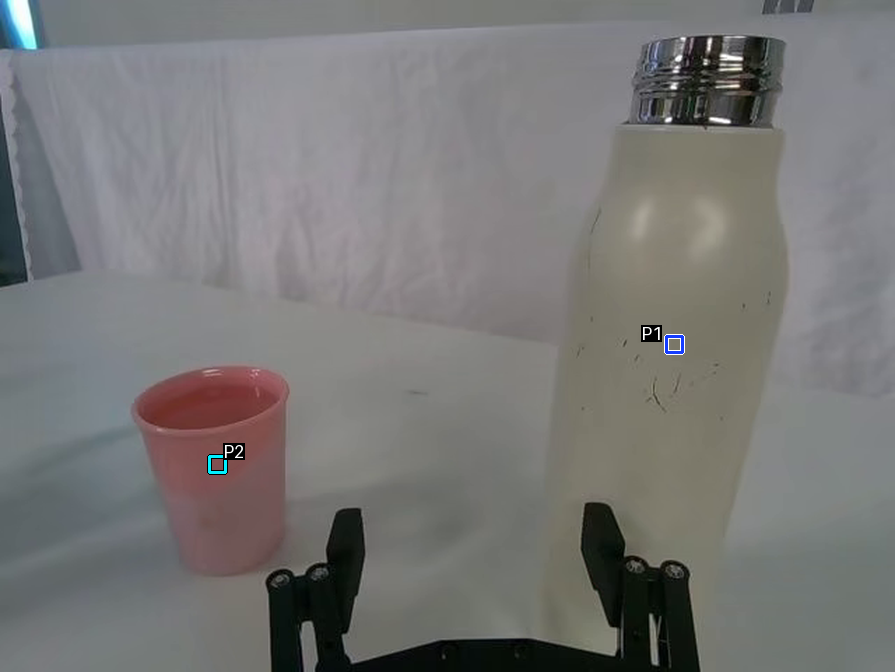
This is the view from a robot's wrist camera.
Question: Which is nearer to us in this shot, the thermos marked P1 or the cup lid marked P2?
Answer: the thermos

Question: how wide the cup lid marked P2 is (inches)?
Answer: 2.3 inches

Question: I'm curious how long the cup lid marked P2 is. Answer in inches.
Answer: 3.9 inches

